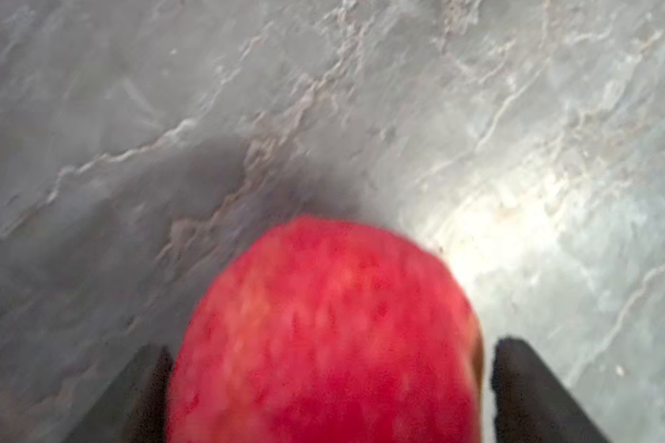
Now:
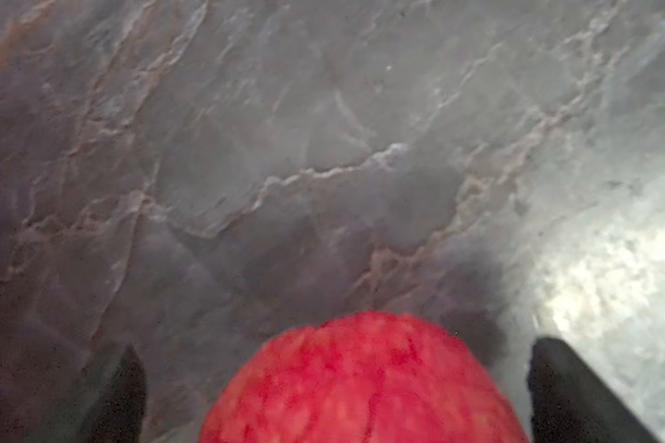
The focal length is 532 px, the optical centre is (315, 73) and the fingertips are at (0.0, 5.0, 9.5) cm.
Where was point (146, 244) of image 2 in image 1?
out of view
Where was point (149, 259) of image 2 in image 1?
out of view
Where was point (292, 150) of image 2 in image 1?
[85, 138]
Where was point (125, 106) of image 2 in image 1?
out of view
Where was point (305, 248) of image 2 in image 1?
[105, 230]
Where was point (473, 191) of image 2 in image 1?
[258, 154]
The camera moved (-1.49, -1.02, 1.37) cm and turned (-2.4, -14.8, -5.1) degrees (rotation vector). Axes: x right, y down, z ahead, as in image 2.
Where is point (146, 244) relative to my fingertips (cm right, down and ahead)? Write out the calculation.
In image 1: out of view, so can't triangulate
Depth ≈ 11.6 cm
Right of the camera ≈ -3.7 cm
Down from the camera ≈ 3.5 cm
From the fingertips = (right, down, depth) − fingertips = (-3.7, 3.5, 11.6) − (0.0, 5.0, 9.5) = (-3.7, -1.5, 2.1) cm
Would the fingertips close on that exact spot? no
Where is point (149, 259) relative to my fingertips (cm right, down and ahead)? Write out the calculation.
In image 1: out of view, so can't triangulate
Depth ≈ 11.6 cm
Right of the camera ≈ -3.6 cm
Down from the camera ≈ 3.8 cm
From the fingertips = (right, down, depth) − fingertips = (-3.6, 3.8, 11.6) − (0.0, 5.0, 9.5) = (-3.6, -1.2, 2.1) cm
Would the fingertips close on that exact spot? no
